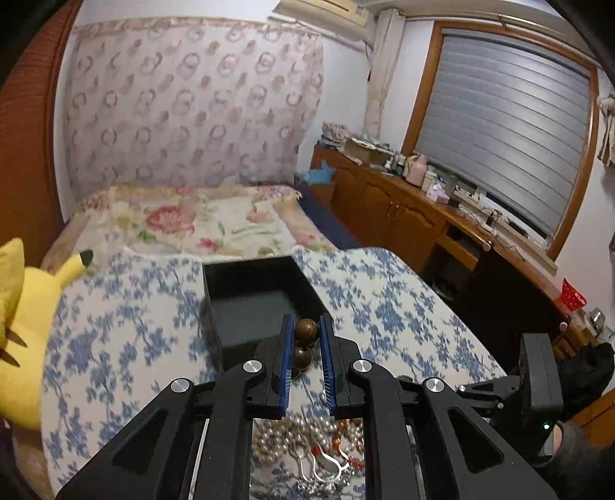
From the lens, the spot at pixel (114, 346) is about 203 millimeters away.
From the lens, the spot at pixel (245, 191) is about 1341 millimeters away.
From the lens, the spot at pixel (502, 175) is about 1146 millimeters away.
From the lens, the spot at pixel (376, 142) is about 1706 millimeters away.
